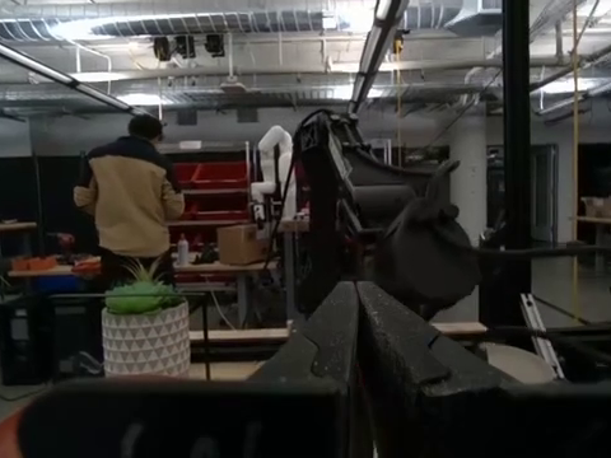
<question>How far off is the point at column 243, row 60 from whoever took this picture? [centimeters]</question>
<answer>421 cm</answer>
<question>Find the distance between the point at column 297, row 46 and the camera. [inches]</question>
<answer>165 in</answer>
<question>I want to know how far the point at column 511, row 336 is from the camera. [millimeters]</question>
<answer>769 mm</answer>
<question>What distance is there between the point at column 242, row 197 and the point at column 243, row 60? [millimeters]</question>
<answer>1627 mm</answer>
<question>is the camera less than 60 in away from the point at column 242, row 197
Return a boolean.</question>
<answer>false</answer>
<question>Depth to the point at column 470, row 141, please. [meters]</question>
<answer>4.75 m</answer>
